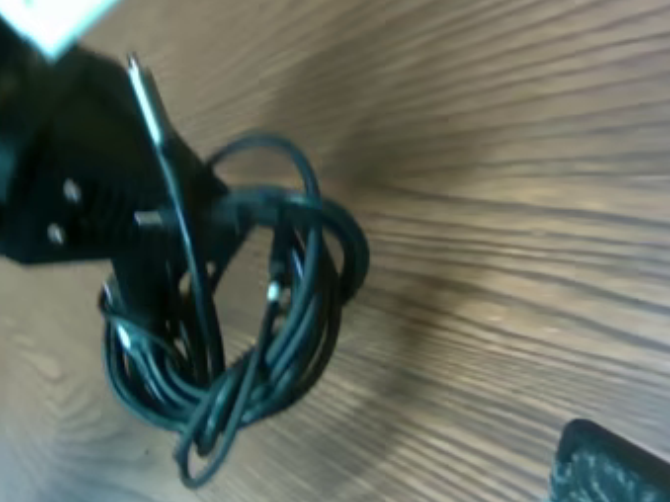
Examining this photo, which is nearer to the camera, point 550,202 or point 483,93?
point 550,202

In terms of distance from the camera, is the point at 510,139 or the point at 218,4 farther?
the point at 218,4

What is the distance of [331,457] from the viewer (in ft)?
0.827

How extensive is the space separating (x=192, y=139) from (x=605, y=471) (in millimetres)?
383

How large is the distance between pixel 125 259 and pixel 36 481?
0.334m

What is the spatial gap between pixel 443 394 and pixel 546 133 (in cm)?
9.3

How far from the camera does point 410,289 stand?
0.246 meters

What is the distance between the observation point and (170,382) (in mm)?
226

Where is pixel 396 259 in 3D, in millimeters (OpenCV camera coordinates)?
(23, 3, 255)

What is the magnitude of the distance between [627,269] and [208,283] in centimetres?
13.2

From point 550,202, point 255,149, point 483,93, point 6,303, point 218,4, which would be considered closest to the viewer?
point 550,202

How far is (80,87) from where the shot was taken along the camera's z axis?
0.196 metres

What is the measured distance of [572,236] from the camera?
0.670 ft

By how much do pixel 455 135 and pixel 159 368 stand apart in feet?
0.464

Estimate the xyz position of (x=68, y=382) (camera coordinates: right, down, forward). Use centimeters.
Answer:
(-20.3, 10.1, 47.3)

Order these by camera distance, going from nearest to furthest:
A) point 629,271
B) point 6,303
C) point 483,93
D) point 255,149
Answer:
point 629,271
point 483,93
point 255,149
point 6,303

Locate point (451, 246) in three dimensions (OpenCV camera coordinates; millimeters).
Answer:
(41, -2, 237)

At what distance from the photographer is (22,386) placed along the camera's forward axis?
0.553m

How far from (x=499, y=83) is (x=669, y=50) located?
0.190 ft

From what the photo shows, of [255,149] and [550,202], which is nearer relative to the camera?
[550,202]

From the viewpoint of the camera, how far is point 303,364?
0.201 meters

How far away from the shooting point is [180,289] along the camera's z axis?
0.797 ft

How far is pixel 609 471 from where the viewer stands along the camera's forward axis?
8.8 cm
